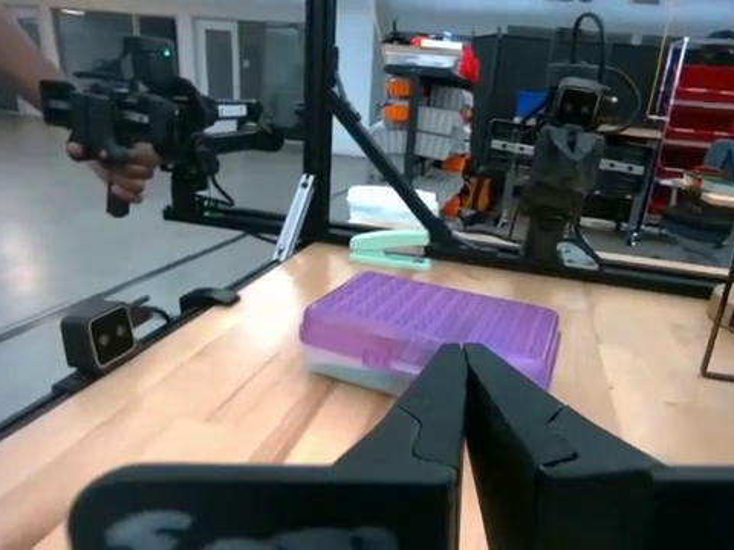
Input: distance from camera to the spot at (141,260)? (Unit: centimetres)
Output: 302
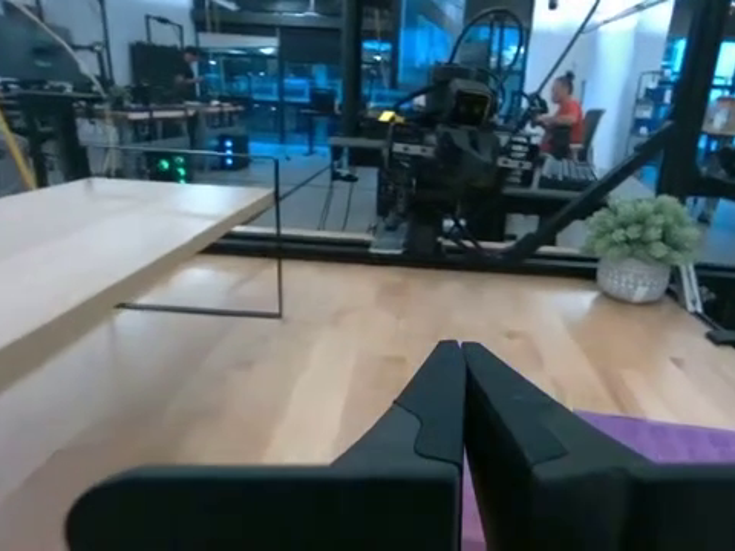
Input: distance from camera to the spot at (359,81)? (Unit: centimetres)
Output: 122
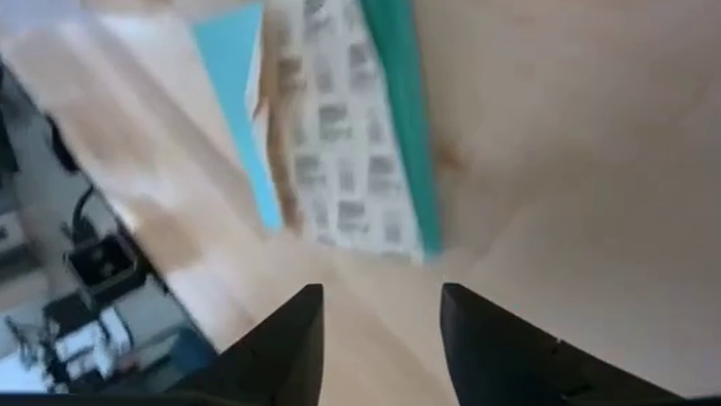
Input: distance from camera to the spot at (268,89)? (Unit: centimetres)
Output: 15
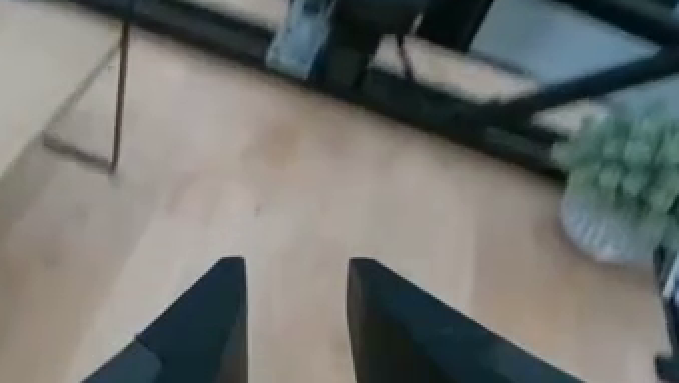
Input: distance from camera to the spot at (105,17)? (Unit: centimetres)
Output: 70
